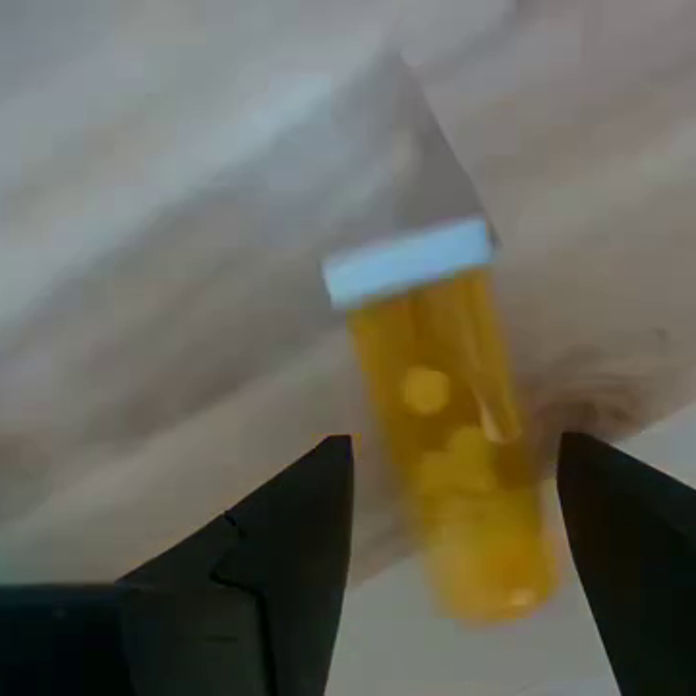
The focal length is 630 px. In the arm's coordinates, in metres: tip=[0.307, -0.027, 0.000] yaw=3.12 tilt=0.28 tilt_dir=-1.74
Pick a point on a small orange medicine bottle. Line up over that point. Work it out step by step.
Small orange medicine bottle: pixel (451, 464)
Spot straight below the gripper: (454, 458)
Error right in the picture ≈ 0.000 m
Error up in the picture ≈ -0.001 m
Picture right, in the arm's axes = (cos(yaw), sin(yaw)) = (cos(3.12), sin(3.12)) = (-1.000, 0.022)
Picture up, in the arm's axes = (-sin(yaw), cos(yaw)) = (-0.022, -1.000)
Move = error right · picture right + error up · picture up = 0.000 · (-1.000, 0.022) + (-0.001) · (-0.022, -1.000) = (0.000, 0.001) m
Target = tip + move = (0.307, -0.027) + (0.000, 0.001) = (0.307, -0.026) m
Distance to move = √(0.000² + 0.001²) = 0.001 m
Lined up to begin with (within 0.02 m)? 0.001 < 0.02, so yes
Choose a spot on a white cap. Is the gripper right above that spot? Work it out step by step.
White cap: pixel (406, 261)
Spot straight below the gripper: (454, 458)
Error right in the picture ≈ -0.009 m
Error up in the picture ≈ 0.035 m
Picture right, in the arm's axes = (cos(yaw), sin(yaw)) = (cos(3.12), sin(3.12)) = (-1.000, 0.022)
Picture up, in the arm's axes = (-sin(yaw), cos(yaw)) = (-0.022, -1.000)
Move = error right · picture right + error up · picture up = -0.009 · (-1.000, 0.022) + 0.035 · (-0.022, -1.000) = (0.008, -0.035) m
Target = tip + move = (0.307, -0.027) + (0.008, -0.035) = (0.315, -0.062) m
Distance to move = √(0.008² + (-0.035)²) = 0.036 m
Lined up (within 0.02 m)? 0.036 ≥ 0.02, so no
